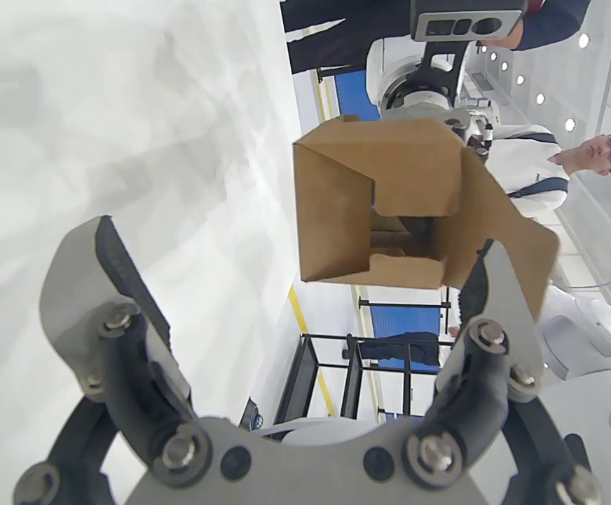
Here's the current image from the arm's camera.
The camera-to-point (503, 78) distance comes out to 5385 mm.
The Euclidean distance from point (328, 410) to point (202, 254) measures 2994 mm.
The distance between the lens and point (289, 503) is 55 mm.
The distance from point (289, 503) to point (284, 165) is 583 mm.
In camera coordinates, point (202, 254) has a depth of 363 mm.
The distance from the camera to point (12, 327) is 183 mm.
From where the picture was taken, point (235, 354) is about 441 mm away.
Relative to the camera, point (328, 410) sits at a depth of 3005 mm.
